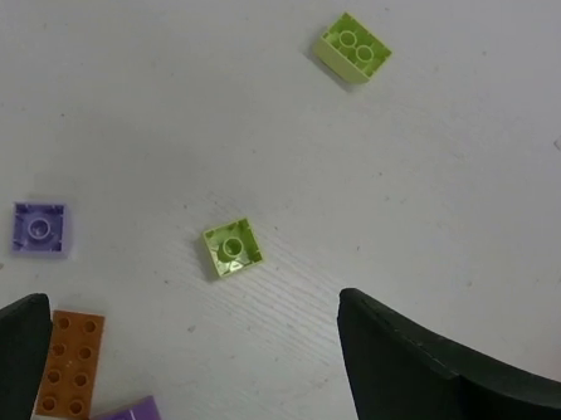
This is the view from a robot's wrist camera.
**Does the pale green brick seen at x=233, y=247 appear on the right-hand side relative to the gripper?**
Yes.

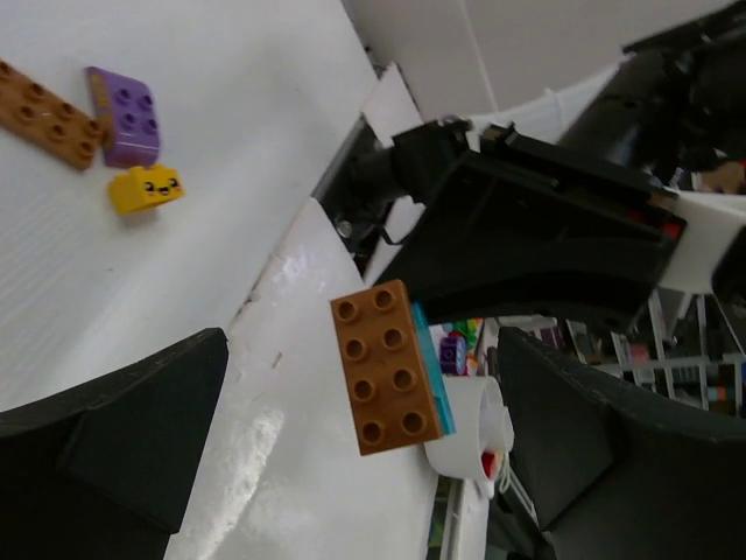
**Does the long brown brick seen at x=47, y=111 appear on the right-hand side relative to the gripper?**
No.

